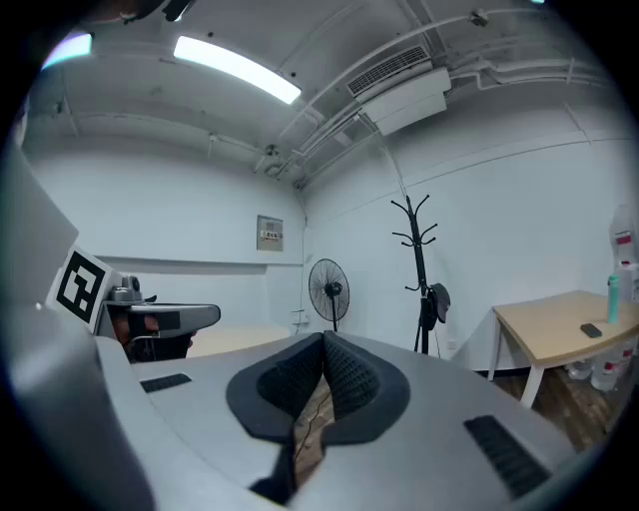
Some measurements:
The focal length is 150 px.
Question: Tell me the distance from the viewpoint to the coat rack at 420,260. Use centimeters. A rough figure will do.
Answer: ~102cm

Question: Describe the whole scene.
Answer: A wide fisheye view shows a room with pale walls and exposed pipes overhead. Part of a grey device with dark padded pieces fills the foreground, and a fan and a rack stand near the far corner. A wooden-topped table is on the right, with clear bottles around it.

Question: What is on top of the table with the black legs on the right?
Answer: The table's legs are white, not black.

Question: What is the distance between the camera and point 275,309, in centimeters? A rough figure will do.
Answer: ~228cm

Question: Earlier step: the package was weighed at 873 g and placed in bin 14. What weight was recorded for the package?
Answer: The package was recorded at 873 g.

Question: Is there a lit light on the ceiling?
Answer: Yes, a long ceiling light is switched on.

